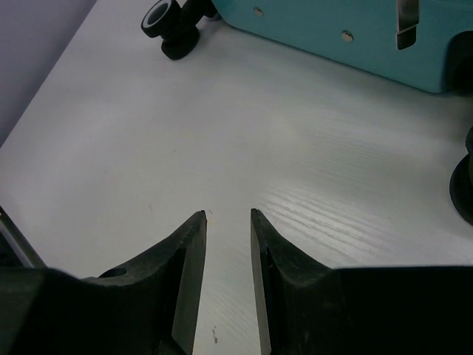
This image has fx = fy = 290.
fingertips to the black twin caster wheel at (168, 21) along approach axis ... 27.5 cm
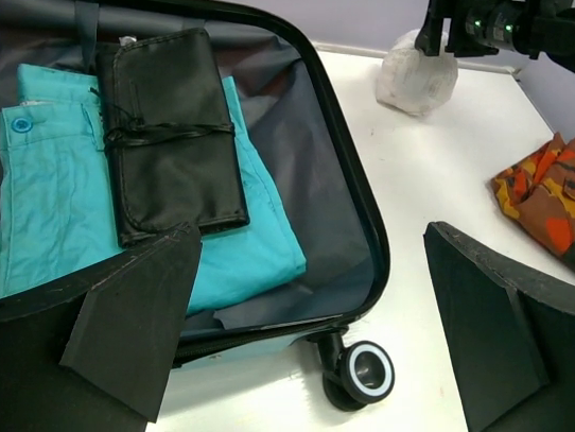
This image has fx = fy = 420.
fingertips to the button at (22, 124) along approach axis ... 20.7 cm
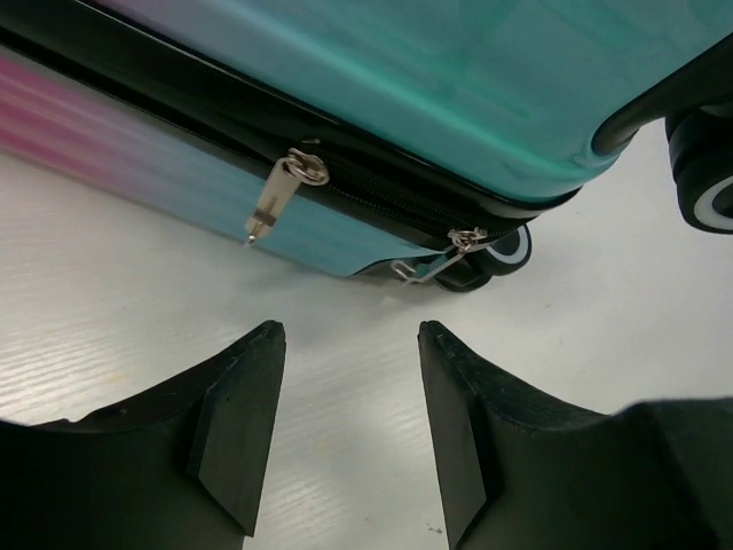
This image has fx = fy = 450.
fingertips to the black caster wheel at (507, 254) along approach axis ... 10.2 cm
